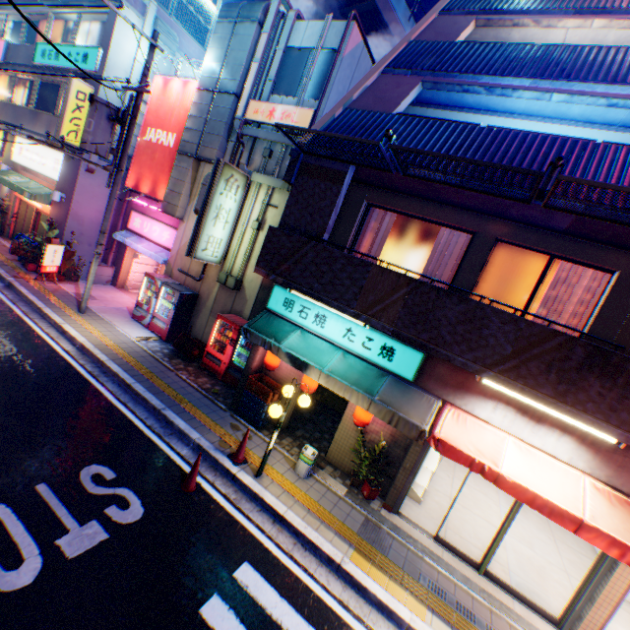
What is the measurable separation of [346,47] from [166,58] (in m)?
8.52

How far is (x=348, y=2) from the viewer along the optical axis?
81.5 feet

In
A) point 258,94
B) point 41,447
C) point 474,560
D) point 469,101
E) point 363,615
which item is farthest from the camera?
point 258,94

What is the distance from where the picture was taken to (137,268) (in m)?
16.7

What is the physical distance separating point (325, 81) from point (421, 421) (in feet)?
35.8

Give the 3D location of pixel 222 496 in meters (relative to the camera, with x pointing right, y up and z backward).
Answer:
(-1.93, -3.80, -6.59)

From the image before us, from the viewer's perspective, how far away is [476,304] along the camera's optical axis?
566 centimetres

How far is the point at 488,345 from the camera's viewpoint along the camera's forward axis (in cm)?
556

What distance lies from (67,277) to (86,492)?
13.0 meters

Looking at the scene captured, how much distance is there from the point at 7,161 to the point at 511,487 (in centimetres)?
2639

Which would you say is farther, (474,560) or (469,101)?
(469,101)

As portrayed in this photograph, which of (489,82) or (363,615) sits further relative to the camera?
(489,82)

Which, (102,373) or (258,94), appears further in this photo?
(258,94)

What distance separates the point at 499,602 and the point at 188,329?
12310mm

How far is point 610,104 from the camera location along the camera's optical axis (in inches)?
259

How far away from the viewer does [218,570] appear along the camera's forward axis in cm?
516

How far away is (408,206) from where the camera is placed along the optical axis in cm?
755

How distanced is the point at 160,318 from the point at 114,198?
4.56 meters

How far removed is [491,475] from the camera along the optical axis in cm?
579

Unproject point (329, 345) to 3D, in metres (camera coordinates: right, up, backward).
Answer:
(0.36, -0.76, -8.02)

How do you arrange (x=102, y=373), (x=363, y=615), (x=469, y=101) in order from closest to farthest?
(x=363, y=615)
(x=469, y=101)
(x=102, y=373)

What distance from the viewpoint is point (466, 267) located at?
6.96m

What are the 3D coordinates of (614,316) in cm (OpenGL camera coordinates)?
(555, -3, -583)
